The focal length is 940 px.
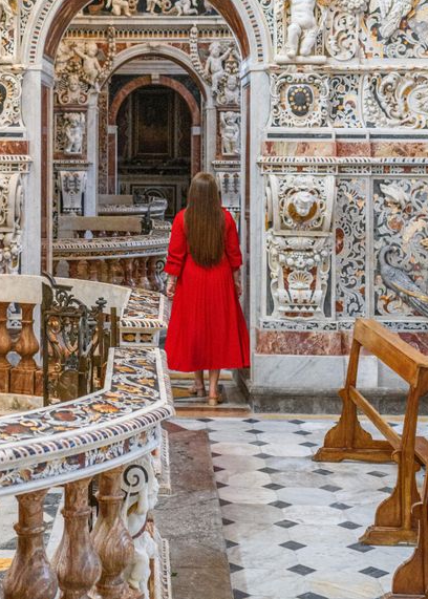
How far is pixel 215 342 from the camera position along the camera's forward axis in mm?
7333

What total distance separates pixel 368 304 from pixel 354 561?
129 inches

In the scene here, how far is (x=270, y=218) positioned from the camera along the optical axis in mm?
7494

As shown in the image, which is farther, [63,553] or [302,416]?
[302,416]

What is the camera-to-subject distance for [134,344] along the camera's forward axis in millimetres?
4137

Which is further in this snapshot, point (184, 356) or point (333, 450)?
point (184, 356)

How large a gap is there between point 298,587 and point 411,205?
3966mm

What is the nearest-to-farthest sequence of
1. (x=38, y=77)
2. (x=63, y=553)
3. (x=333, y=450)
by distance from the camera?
(x=63, y=553) → (x=333, y=450) → (x=38, y=77)

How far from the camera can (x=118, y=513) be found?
276 centimetres

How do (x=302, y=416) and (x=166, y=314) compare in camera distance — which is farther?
(x=302, y=416)

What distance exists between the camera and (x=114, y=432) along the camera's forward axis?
8.56ft

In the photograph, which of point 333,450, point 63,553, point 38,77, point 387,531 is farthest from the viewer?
point 38,77

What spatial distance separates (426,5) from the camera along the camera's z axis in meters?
7.37

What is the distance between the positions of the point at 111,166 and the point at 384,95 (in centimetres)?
1224

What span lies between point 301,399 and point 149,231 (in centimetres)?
562

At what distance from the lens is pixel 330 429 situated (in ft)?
20.6

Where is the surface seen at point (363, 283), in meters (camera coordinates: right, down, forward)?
(1.18, -0.13, 7.61)

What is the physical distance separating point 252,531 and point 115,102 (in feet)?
51.0

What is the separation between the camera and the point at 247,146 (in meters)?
7.78

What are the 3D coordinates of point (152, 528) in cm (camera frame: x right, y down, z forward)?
(-22, 81, 342)

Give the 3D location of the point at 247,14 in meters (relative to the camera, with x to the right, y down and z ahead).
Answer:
(0.27, -2.27, 7.36)

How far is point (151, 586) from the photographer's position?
127 inches

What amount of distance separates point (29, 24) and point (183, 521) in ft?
14.0
